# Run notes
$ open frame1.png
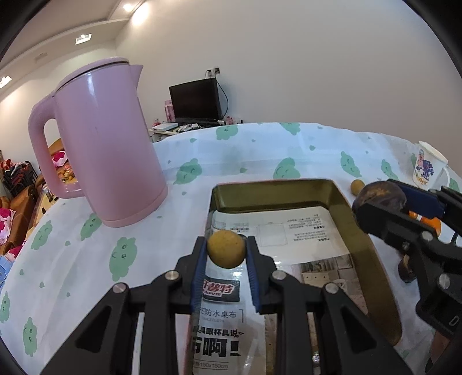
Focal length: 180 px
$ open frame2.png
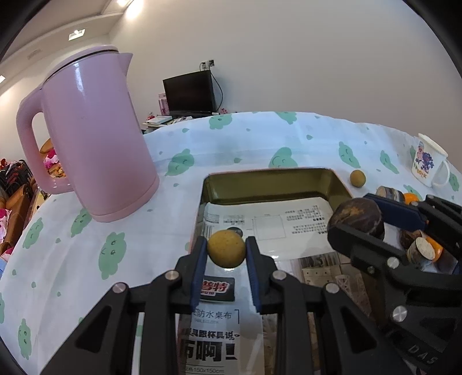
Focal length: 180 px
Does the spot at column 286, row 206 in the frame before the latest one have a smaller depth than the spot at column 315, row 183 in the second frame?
no
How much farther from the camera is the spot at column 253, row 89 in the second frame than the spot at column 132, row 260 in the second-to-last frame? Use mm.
1114 mm
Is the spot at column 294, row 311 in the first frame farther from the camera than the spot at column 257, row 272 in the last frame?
no
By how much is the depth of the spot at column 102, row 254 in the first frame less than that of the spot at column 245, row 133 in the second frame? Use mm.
119 mm
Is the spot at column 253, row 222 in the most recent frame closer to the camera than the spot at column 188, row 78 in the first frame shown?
yes
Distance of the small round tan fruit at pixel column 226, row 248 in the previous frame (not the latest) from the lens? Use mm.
105 mm
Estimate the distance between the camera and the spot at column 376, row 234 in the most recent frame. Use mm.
75 mm
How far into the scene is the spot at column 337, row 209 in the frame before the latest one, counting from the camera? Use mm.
178 mm
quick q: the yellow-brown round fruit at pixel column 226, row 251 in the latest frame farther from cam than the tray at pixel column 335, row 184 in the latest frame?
no
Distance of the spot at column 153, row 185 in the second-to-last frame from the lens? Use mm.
243 mm
